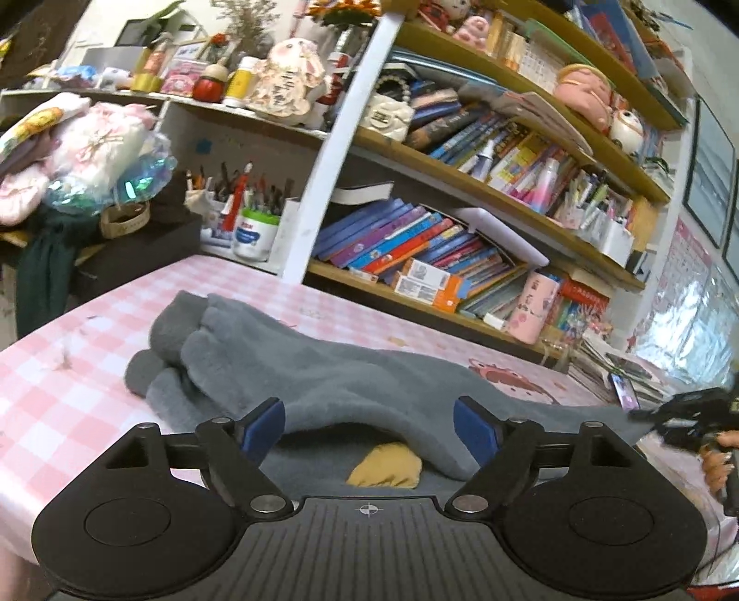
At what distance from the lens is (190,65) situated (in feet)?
1.75

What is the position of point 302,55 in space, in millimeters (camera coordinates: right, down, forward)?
(-130, -502, 507)

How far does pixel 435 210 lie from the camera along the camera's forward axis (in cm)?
73.2

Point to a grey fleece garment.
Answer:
(323, 370)

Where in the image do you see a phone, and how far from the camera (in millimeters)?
(623,393), 578 millimeters

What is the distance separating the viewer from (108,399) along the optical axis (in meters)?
0.18

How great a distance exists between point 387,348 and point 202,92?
641mm

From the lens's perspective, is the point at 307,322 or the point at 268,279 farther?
the point at 268,279

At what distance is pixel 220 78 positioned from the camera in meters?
0.55

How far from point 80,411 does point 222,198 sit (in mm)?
694

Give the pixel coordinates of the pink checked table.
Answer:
(69, 370)

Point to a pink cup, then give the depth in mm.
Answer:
(528,309), 741 mm

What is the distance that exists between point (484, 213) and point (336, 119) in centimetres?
34.2

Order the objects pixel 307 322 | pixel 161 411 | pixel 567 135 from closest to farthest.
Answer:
pixel 161 411, pixel 307 322, pixel 567 135

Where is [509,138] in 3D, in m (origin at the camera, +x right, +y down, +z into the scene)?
(0.332, -0.431, 0.695)

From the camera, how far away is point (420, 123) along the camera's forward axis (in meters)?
0.66

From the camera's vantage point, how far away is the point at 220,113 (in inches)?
24.95

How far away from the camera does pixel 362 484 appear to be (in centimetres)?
19.8

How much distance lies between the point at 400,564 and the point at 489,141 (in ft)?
2.68

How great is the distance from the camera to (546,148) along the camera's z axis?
2.305 ft
